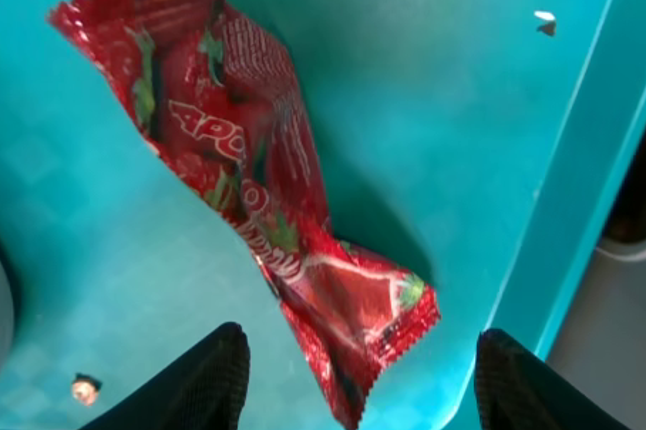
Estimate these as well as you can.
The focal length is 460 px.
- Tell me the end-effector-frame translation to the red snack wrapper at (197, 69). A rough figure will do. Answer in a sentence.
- To bring the fingertips to the red snack wrapper, the gripper must move 3 centimeters left, 5 centimeters up and 2 centimeters forward.
